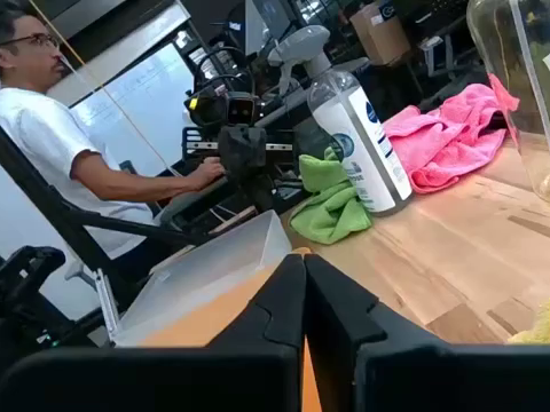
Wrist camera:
Q1. depth from camera for point [419, 76]
Measure in inches.
A1. Depth: 106.9 inches.

Q2. Point [450, 199] or point [487, 370]: which one is nearer the camera?
A2. Point [487, 370] is nearer.

Q3. I'm trying to figure out if point [134, 319] or point [450, 245] is closer to the camera. Which?
A3. Looks like point [450, 245].

Q4. Looking at this photo, what's the depth of point [280, 355], in inches?
A4. Maybe 1.4 inches.

Q5. How far back from the lens is point [140, 95], in inches?
A5. About 140.6 inches from the camera.

Q6. how far apart point [134, 319] and point [280, 355]
Measure in inches.
A6. Looks like 23.0 inches.

